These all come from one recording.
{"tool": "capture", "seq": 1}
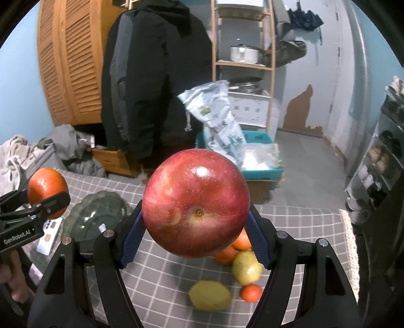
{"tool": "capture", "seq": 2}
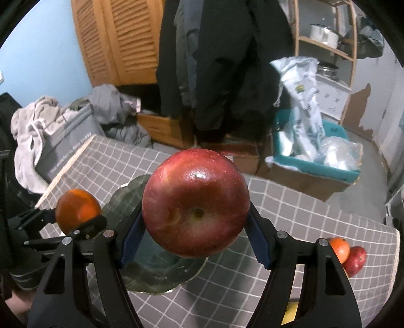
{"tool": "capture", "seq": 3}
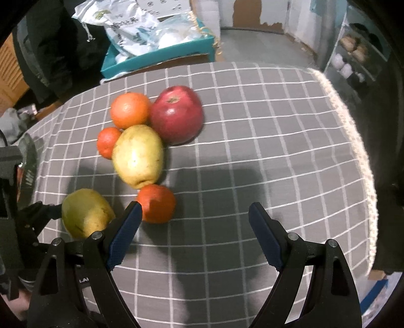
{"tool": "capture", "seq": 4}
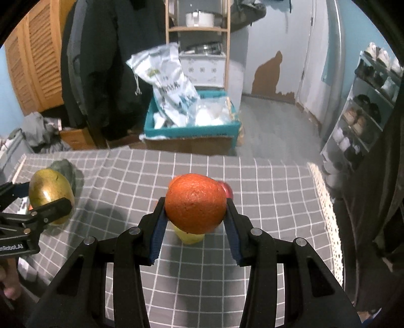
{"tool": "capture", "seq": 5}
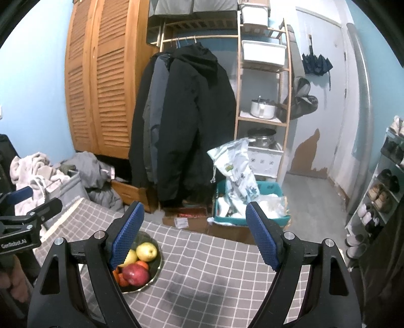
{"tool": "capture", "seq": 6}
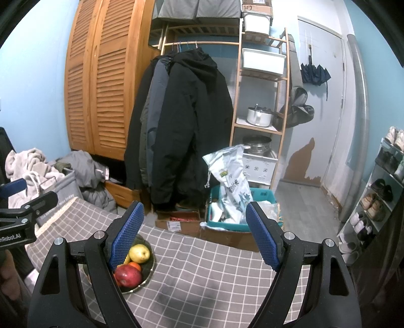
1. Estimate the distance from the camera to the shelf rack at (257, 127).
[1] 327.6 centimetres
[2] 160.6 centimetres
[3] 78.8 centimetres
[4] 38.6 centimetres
[3] 78.8 centimetres
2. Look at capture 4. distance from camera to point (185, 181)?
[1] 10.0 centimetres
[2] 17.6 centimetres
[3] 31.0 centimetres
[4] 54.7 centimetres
[1] 10.0 centimetres
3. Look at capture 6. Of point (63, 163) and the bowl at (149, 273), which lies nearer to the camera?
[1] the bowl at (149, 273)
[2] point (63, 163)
[1] the bowl at (149, 273)
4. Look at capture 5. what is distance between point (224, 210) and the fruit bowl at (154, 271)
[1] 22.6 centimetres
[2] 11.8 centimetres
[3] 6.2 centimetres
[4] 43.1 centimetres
[4] 43.1 centimetres
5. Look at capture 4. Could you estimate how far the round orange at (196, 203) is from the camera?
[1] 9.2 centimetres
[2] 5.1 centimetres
[1] 9.2 centimetres
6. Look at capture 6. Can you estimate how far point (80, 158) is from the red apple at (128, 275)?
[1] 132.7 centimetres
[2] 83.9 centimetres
[2] 83.9 centimetres
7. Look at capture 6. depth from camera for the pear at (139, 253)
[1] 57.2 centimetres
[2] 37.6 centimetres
[2] 37.6 centimetres
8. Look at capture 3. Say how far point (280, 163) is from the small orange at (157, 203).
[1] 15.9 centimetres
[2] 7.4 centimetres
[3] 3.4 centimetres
[1] 15.9 centimetres
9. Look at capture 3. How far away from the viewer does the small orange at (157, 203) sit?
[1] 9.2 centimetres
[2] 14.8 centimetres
[2] 14.8 centimetres
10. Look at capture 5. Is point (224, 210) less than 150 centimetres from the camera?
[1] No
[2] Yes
[2] Yes
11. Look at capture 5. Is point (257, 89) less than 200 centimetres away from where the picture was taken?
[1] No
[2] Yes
[2] Yes
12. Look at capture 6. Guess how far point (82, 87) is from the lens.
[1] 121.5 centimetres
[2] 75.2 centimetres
[2] 75.2 centimetres
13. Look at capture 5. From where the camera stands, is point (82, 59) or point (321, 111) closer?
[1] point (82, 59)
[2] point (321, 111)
[1] point (82, 59)
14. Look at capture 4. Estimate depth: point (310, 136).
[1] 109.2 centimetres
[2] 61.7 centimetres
[1] 109.2 centimetres
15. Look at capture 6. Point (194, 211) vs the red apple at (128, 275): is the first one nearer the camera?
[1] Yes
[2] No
[2] No
